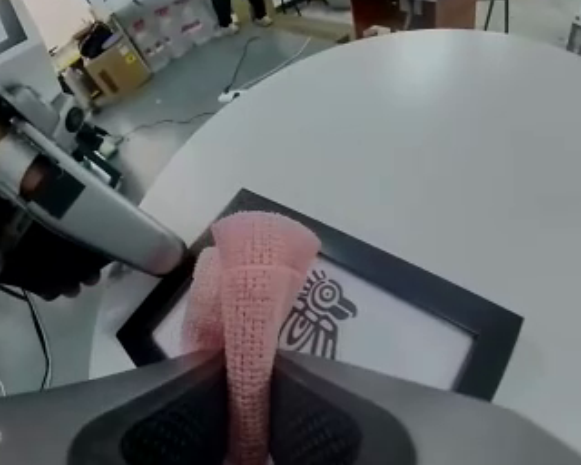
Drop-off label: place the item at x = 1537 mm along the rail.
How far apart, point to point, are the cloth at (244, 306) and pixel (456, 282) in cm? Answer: Roughly 10.1 cm.
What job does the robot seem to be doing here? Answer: Wiping a picture frame with a cloth
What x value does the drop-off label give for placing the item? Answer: The label gives an x value of 1537 mm.
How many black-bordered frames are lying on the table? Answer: Just one
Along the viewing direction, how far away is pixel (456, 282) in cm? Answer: Roughly 12.2 cm.
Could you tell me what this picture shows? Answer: A gripper holds a pink cloth over a black-framed drawing of a bird on a round white table, with another robot arm at the left and a cluttered floor behind.
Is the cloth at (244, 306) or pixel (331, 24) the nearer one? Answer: The cloth at (244, 306).
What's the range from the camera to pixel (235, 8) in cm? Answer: Roughly 247.0 cm.
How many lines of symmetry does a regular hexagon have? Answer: A regular hexagon has six lines of symmetry.
